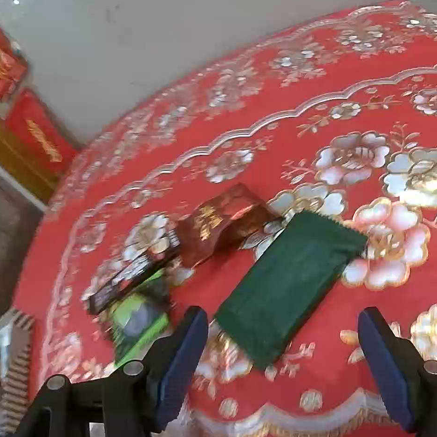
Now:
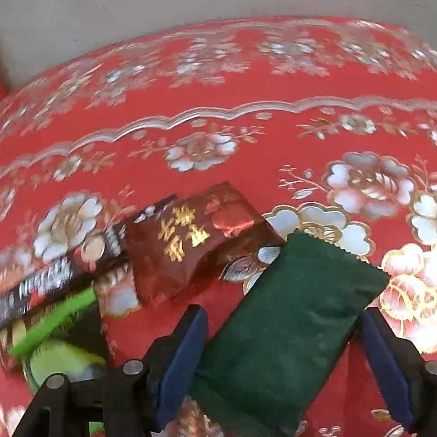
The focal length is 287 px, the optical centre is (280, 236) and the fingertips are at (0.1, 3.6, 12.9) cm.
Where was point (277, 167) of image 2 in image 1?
[280, 164]
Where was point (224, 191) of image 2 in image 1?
[235, 189]
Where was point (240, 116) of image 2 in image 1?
[256, 131]
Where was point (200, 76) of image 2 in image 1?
[227, 105]
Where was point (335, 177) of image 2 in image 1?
[322, 160]
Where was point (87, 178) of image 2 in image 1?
[156, 202]
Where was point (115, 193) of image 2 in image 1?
[175, 208]
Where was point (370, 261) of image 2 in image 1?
[344, 218]
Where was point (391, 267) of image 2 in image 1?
[361, 219]
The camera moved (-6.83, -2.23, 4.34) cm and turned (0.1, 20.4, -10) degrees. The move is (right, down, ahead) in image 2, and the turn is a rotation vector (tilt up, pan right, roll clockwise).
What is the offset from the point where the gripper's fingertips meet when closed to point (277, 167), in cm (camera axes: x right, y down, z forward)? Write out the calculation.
Same point in image 1: (280, 164)
Lens distortion: small
Without the rotation = (280, 164) rotated by (-0.1, -20.4, 10) degrees = (188, 152)
Parallax in x = 188 - 277 = -89 px
Pixels from centre = 188 - 280 = -92 px
Depth = (focal length * move right - pixels from centre * move ahead) / parallax = (287 * (-6.83) - (-92) * 4.34) / (-89) = (-1960.21 - (-399.28)) / (-89) = -1560.93 / (-89) = 17.5 cm
Right of the camera = (x - centre x) * depth / focal length = (277 - 280) * 17.5 / 287 = -0.2 cm
Down from the camera = (y - centre y) * depth / focal length = (167 - 236) * 17.5 / 287 = -4.2 cm
Offset = (right, down, depth) - fingertips = (-0.2, -4.2, 17.5) - (0.1, 3.6, 12.9) = (-0.3, -7.8, 4.6) cm
If I closed now, would that point be between the fingertips? no
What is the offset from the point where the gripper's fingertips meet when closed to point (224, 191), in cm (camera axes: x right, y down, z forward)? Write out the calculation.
Same point in image 1: (235, 189)
Lens distortion: small
Without the rotation = (235, 189) rotated by (-0.1, -20.4, 10) degrees = (130, 166)
Parallax in x = 130 - 224 = -94 px
Pixels from centre = 130 - 280 = -150 px
Depth = (focal length * move right - pixels from centre * move ahead) / parallax = (287 * (-6.83) - (-150) * 4.34) / (-94) = (-1960.21 - (-651)) / (-94) = -1309.21 / (-94) = 13.9 cm
Right of the camera = (x - centre x) * depth / focal length = (224 - 280) * 13.9 / 287 = -2.7 cm
Down from the camera = (y - centre y) * depth / focal length = (191 - 236) * 13.9 / 287 = -2.2 cm
Offset = (right, down, depth) - fingertips = (-2.7, -2.2, 13.9) - (0.1, 3.6, 12.9) = (-2.8, -5.8, 1.0) cm
If I closed now, would that point be between the fingertips? no
